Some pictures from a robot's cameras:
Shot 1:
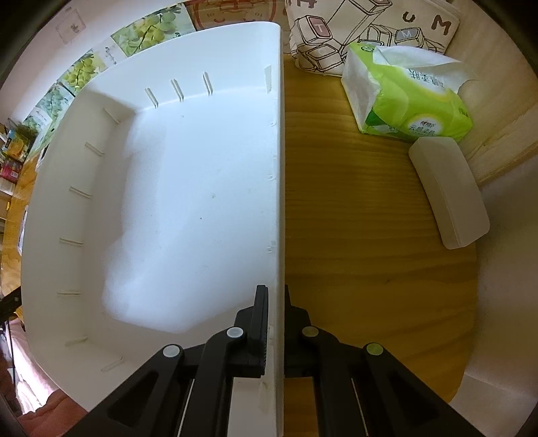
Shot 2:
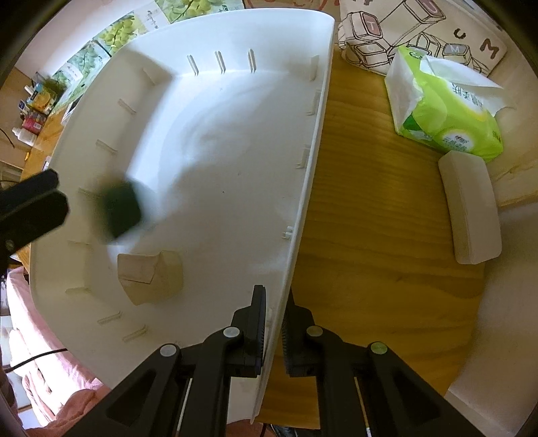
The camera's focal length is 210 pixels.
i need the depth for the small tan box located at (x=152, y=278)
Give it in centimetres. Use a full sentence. The distance from the camera to the small tan box located at (x=152, y=278) comes out to 12.7 cm.
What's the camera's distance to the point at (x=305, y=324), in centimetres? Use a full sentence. Along the camera's viewing axis, the point at (x=305, y=324) is 8.3 cm out.
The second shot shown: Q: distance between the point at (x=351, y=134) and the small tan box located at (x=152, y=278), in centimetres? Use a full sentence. The distance separating the point at (x=351, y=134) and the small tan box located at (x=152, y=278) is roughly 20.3 cm.
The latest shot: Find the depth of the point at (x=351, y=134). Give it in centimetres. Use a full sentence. Relative to the camera, the point at (x=351, y=134) sits at a depth of 16.4 cm.
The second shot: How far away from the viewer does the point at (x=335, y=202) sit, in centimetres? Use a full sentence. Relative to the camera, the point at (x=335, y=202) sits at a depth of 15.8 cm.
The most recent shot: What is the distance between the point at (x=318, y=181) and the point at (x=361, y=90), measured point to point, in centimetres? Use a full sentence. A string stretched from the point at (x=318, y=181) to the point at (x=361, y=90) would measure 13.4 cm.
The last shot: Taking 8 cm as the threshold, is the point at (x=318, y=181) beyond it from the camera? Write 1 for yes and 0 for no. 1
